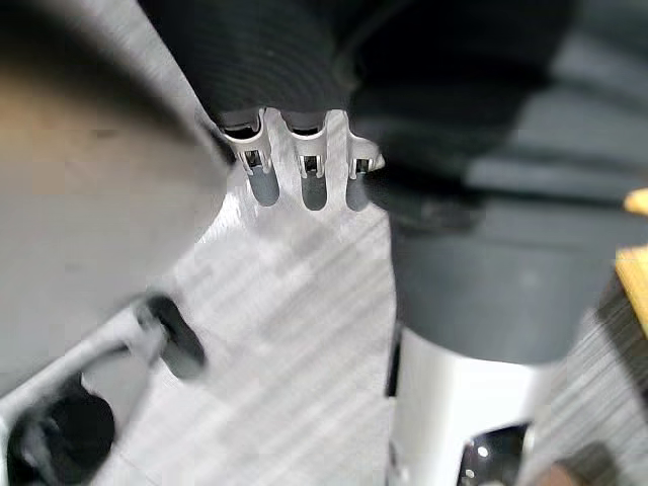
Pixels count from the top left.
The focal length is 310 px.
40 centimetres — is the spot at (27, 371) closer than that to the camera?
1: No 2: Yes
2
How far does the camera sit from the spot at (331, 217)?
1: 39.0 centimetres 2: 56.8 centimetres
2
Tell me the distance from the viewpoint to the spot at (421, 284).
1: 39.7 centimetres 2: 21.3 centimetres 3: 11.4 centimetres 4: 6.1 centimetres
4
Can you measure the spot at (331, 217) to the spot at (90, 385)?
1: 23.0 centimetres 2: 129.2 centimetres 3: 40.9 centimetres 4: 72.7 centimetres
3
